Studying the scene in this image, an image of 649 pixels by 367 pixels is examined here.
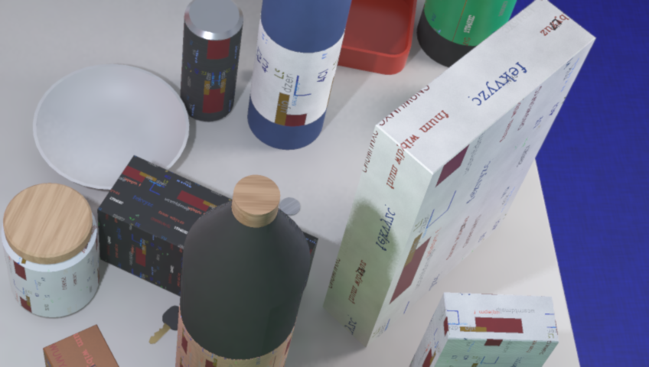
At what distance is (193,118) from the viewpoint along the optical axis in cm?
114.9

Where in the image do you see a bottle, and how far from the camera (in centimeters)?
[241,281], 77.8 centimeters

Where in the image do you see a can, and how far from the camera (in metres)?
(210, 58), 1.067 metres

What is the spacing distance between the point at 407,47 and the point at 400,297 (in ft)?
1.004

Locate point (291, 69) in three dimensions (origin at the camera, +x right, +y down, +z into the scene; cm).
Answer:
(-2.9, -10.1, 104.4)

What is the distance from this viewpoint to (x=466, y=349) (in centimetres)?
90.2

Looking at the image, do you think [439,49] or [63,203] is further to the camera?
[439,49]

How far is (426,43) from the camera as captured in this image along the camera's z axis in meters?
1.230

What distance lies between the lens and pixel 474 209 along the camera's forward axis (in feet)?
3.246

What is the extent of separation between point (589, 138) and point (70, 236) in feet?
4.345

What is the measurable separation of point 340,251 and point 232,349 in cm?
16.7

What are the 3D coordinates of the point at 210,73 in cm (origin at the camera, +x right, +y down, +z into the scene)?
(-10.5, -10.1, 108.6)

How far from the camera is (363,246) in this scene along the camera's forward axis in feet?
3.087

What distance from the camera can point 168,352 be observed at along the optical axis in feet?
3.339

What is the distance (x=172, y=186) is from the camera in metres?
1.006

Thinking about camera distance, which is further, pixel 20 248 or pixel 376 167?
pixel 20 248

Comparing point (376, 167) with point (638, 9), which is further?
point (638, 9)

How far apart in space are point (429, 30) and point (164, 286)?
0.392 meters

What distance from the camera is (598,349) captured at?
6.074ft
